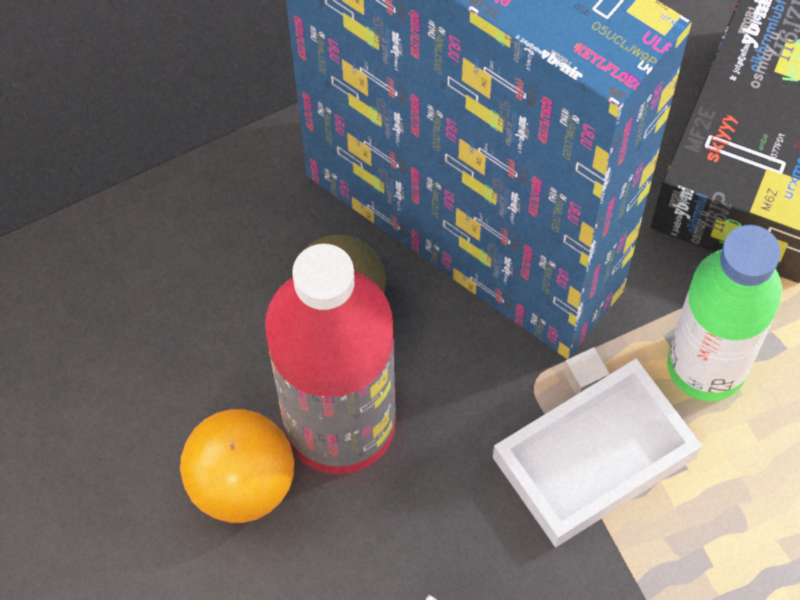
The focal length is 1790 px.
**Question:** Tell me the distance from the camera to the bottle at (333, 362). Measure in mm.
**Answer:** 924

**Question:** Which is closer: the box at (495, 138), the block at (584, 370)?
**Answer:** box

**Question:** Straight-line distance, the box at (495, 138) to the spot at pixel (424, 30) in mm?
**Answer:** 74

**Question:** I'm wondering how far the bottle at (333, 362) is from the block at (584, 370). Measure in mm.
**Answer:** 207

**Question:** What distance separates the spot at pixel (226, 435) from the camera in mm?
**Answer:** 1015

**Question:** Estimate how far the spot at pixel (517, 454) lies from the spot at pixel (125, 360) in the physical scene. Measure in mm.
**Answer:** 247

